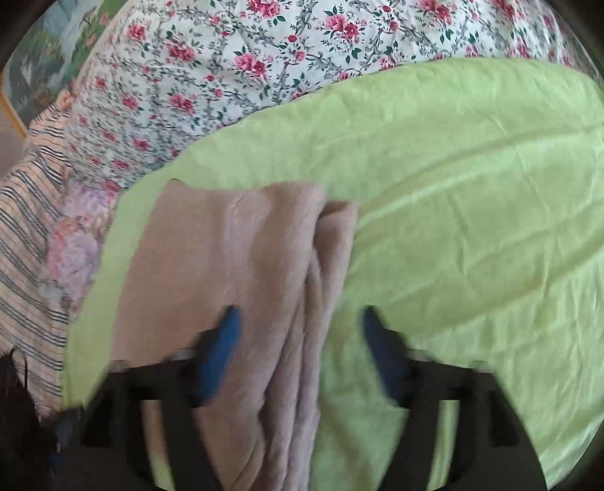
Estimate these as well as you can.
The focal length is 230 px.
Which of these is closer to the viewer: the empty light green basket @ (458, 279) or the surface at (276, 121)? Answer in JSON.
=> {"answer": null}
